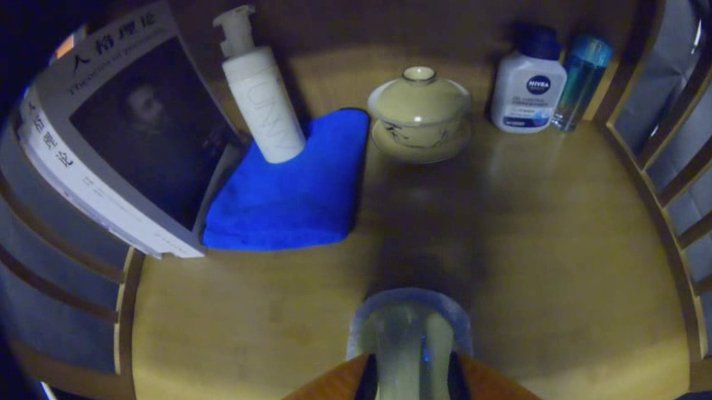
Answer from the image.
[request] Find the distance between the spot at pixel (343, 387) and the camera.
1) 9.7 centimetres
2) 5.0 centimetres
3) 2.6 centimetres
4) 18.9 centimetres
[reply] 1
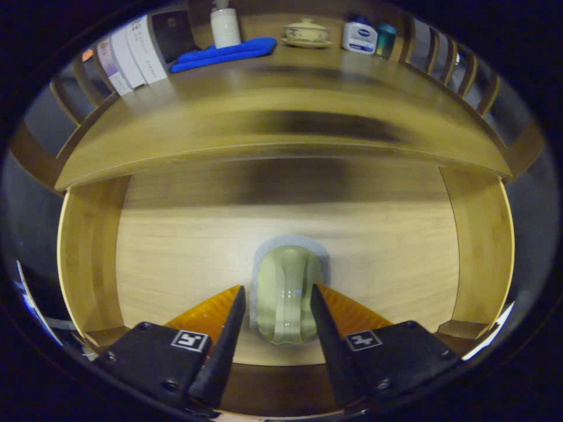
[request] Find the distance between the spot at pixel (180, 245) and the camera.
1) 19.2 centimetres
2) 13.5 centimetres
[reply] 1
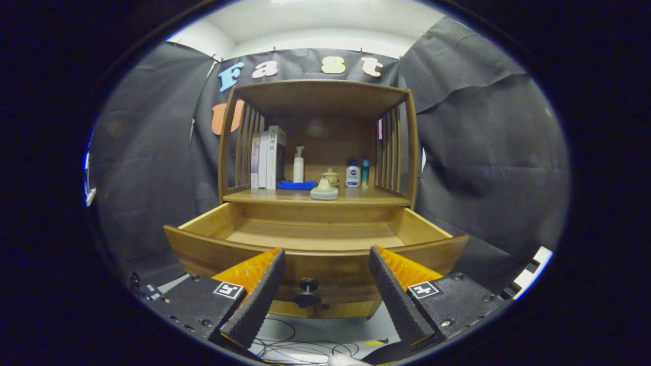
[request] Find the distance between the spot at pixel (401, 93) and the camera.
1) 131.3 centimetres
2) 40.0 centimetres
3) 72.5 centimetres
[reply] 2
